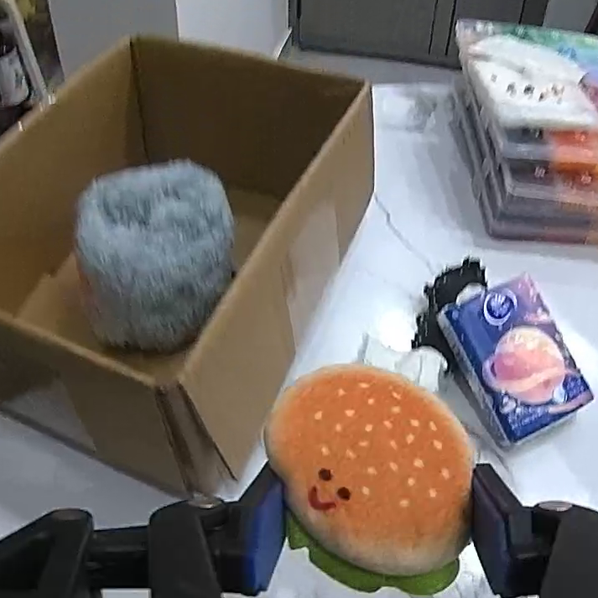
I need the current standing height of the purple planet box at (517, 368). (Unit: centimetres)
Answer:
3.9 cm
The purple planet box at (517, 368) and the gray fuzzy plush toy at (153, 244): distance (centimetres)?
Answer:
17.8 cm
